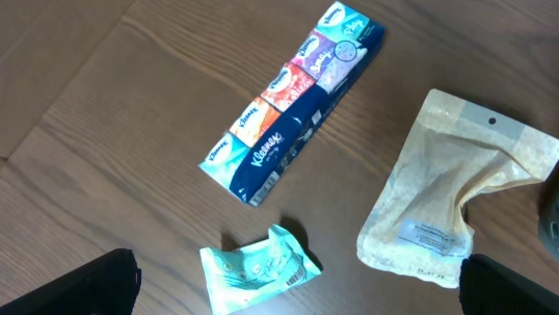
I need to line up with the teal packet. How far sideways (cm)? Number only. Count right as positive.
-5.1
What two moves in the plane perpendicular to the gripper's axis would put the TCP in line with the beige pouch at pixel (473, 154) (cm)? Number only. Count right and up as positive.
19.5, -9.6
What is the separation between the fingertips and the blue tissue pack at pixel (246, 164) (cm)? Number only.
28.6
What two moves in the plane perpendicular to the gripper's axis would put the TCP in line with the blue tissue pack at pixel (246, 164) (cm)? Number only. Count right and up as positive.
-5.7, -10.7
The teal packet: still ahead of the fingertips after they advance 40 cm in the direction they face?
no
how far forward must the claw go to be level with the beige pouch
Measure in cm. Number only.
26.4
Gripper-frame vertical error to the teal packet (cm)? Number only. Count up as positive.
-21.7
